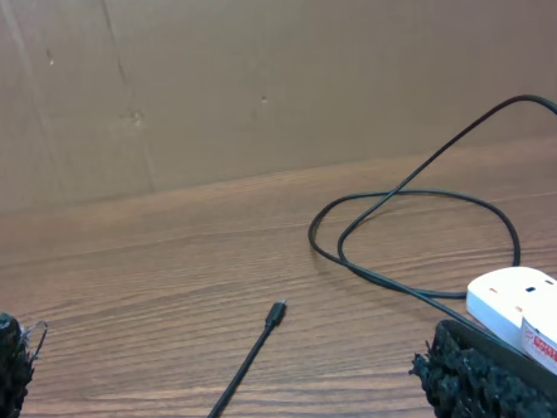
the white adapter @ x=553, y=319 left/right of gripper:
Right.
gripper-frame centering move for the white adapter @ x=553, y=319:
Right 19.3 centimetres / down 10.2 centimetres.
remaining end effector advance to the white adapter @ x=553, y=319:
12.0 centimetres.
